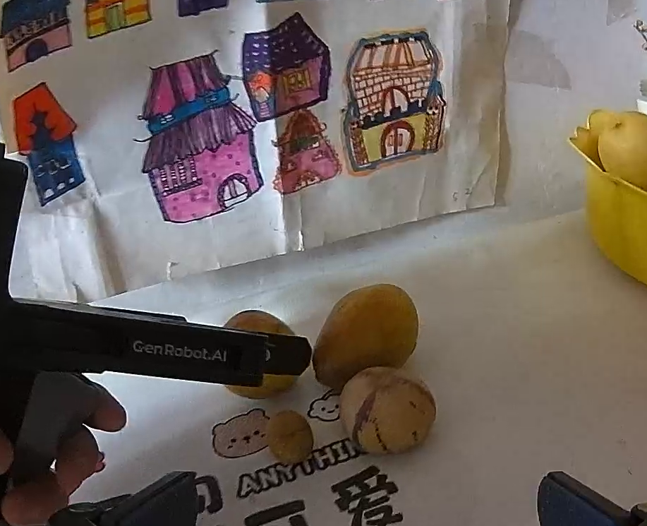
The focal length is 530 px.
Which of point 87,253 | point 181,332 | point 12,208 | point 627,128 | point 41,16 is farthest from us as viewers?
point 87,253

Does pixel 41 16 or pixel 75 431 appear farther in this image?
pixel 41 16

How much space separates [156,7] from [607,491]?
1.240ft

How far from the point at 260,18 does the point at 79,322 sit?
8.97 inches

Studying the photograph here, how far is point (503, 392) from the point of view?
0.298m

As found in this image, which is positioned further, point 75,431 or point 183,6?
point 183,6

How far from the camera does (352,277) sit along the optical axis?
0.415m

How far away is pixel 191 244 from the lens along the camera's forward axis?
368 mm

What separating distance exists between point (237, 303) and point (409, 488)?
20.5 cm

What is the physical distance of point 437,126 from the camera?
1.277 ft

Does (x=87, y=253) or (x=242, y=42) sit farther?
(x=87, y=253)

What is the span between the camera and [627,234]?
34.1 cm

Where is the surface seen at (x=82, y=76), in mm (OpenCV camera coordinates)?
(-152, -122, 295)

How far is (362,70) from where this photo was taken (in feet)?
1.162

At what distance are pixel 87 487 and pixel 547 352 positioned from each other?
30.3 cm

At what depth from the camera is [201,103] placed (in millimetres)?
331

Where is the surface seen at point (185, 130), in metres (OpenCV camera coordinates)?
(-0.091, -0.089, 0.337)

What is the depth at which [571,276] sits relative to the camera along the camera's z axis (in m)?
0.387

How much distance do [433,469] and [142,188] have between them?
25.8 cm

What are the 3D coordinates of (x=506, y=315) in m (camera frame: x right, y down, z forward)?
(0.129, 0.035, 0.358)

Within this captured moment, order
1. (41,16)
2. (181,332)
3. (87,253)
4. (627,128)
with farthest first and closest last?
1. (87,253)
2. (627,128)
3. (41,16)
4. (181,332)

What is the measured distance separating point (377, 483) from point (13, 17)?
34.0cm

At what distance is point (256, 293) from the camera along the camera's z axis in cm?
40.7
